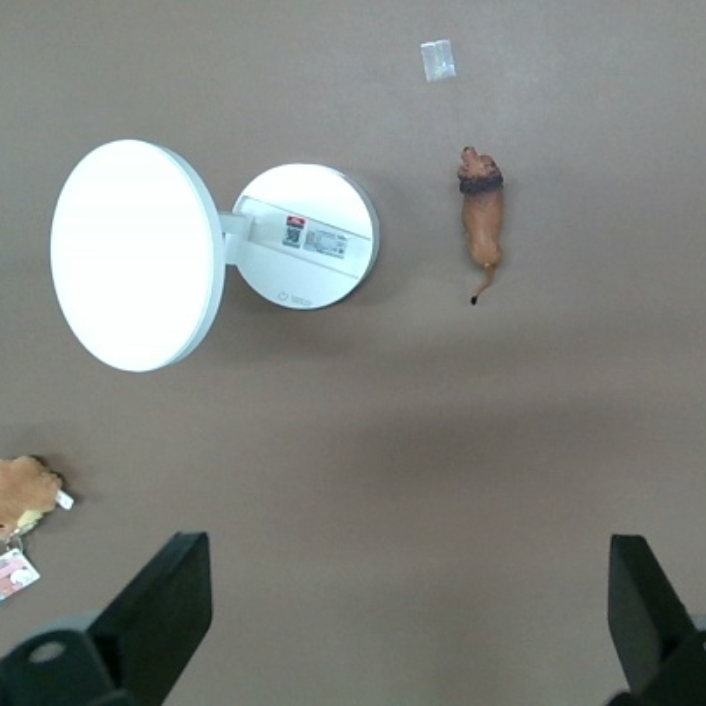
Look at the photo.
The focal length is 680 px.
**Question:** Up-down offset from the TCP line to the stand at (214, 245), per the wrist camera (cm)? Reply in plain English.
**Answer:** I'd say 7.1 centimetres up.

**Question:** I'm the arm. In my wrist camera, how far is the lion above or below where I'm pointing (cm)? Reply in plain English.
**Answer:** You need 8.9 centimetres up.

**Question:** The lion sideways from the fingers: how far (cm)? Reply in plain English.
**Answer:** Close to 3.4 centimetres right.

**Question:** Relative to the gripper, is the stand on the left?
**Answer:** Yes

